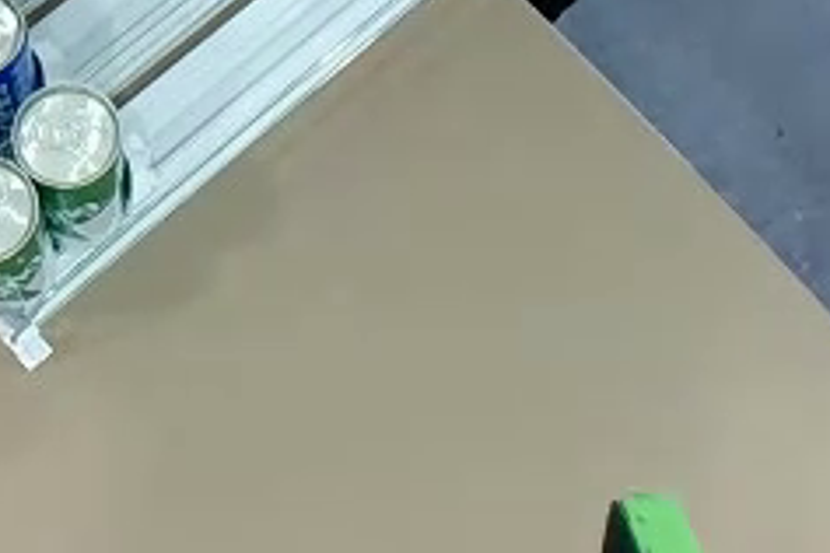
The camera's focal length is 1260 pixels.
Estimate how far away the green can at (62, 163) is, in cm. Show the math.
Actual size ≈ 4.7 cm
Edge pixels: (25, 172), (125, 150)
Apparent size = √((125 - 25)² + (172 - 150)²) = 102 px
Depth = focal length · actual size / apparent size = 1260 · 4.7 / 102 = 58.1 cm
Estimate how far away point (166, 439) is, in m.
0.687
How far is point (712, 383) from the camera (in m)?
0.713
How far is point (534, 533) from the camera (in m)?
0.682
